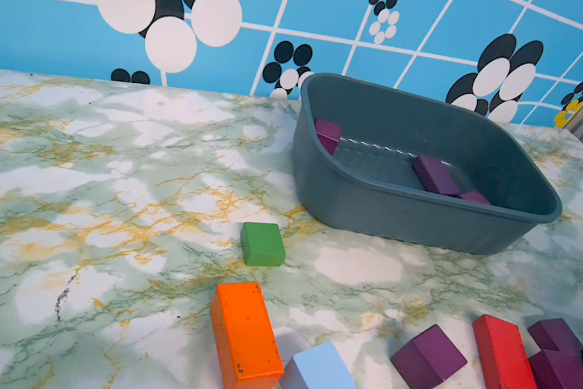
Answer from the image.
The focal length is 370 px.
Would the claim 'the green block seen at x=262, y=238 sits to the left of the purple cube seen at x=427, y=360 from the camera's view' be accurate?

Yes.

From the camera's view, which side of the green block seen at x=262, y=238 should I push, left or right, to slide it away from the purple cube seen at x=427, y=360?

Right.

